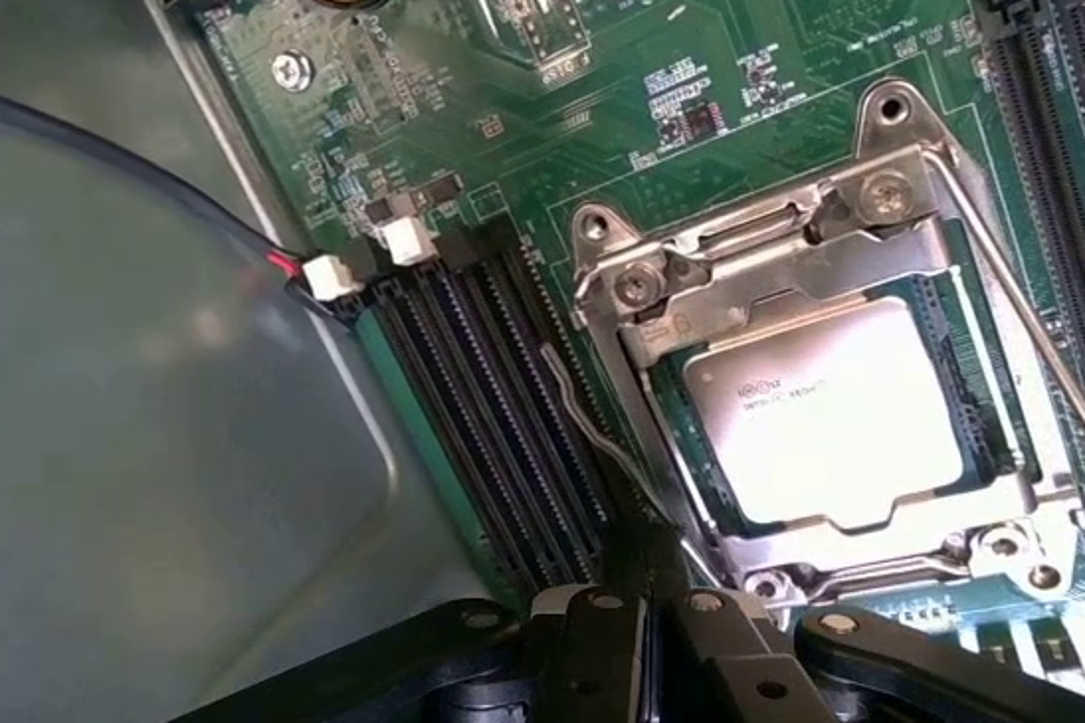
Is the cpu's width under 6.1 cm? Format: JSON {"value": true}
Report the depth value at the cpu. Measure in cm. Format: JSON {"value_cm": 14.4}
